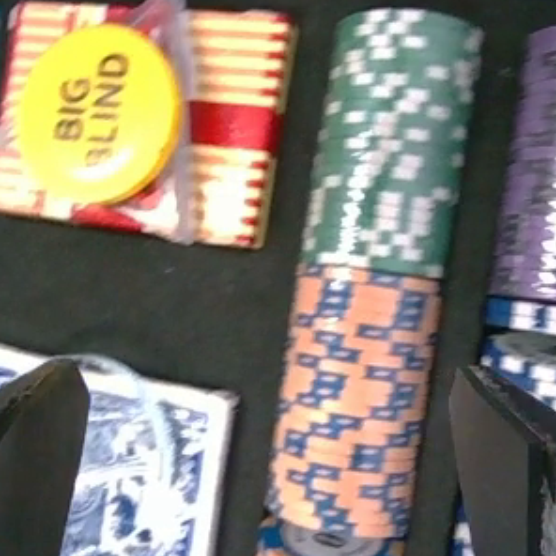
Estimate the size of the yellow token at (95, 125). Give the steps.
Physical size: about 4.8 cm
Edges: (72, 197), (128, 29)
Size in the image = sqrt((128 - 72)^2 + (197 - 29)^2) = 177 px
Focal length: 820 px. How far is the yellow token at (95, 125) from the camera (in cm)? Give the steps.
Depth = focal length * physical size / size in the image = 820 * 4.8 / 177 = 22.2 cm
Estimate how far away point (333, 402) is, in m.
0.206
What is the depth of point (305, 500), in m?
0.208
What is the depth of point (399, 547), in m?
0.218
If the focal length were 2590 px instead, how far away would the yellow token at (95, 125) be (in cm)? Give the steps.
Depth = focal length * physical size / size in the image = 2590 * 4.8 / 177 = 70.2 cm
